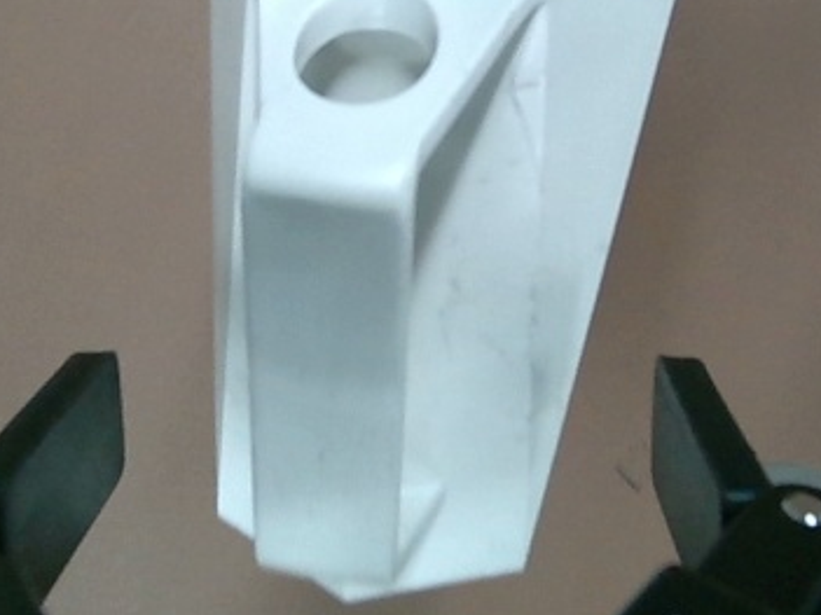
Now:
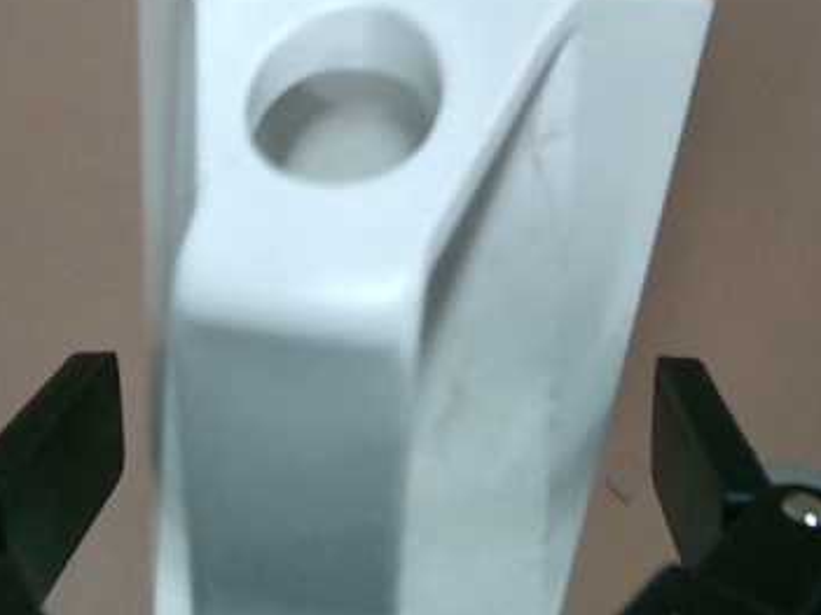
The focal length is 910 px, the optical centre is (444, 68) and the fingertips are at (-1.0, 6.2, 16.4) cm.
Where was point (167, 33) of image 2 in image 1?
[234, 9]
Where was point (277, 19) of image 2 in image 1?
out of view
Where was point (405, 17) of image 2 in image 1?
out of view
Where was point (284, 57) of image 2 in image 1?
[322, 19]
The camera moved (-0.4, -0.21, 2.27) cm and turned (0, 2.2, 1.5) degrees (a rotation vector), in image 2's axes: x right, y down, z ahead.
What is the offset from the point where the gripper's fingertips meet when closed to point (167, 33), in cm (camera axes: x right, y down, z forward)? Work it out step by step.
Same point in image 1: (234, 9)
Lens distortion: too large to triangulate
Depth by eye ≈ 19.4 cm
Right of the camera = (x - centre x) × depth / focal length = (167 - 444) × 19.4 / 910 = -5.9 cm
Down from the camera = (y - centre y) × depth / focal length = (33 - 68) × 19.4 / 910 = -0.7 cm
Offset = (right, down, depth) - fingertips = (-5.9, -0.7, 19.4) - (-1.0, 6.2, 16.4) = (-4.9, -6.9, 3.0) cm
Is that point where the fingertips would close? no
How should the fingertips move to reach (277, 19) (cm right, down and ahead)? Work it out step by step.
Same point in image 1: out of view, so can't triangulate
Depth by eye ≈ 15.6 cm
Right of the camera = (x - centre x) × depth / focal length = (277 - 444) × 15.6 / 910 = -2.9 cm
Down from the camera = (y - centre y) × depth / focal length = (19 - 68) × 15.6 / 910 = -0.8 cm
Offset = (right, down, depth) - fingertips = (-2.9, -0.8, 15.6) - (-1.0, 6.2, 16.4) = (-1.9, -7.0, -0.8) cm
Is that point where the fingertips would close? no
